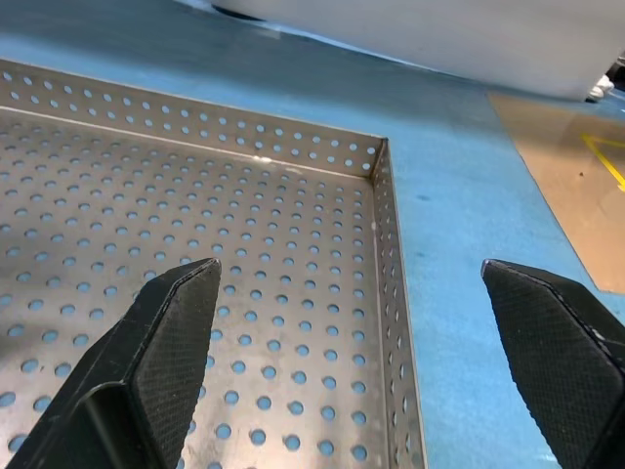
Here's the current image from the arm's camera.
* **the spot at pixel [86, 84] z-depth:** 0.288 metres
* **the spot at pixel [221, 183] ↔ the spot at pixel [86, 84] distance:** 0.127 metres
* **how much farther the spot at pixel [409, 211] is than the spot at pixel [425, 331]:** 0.082 metres
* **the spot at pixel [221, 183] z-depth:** 0.287 metres
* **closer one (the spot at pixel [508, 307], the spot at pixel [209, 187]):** The spot at pixel [508, 307]
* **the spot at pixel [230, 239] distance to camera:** 0.249 metres
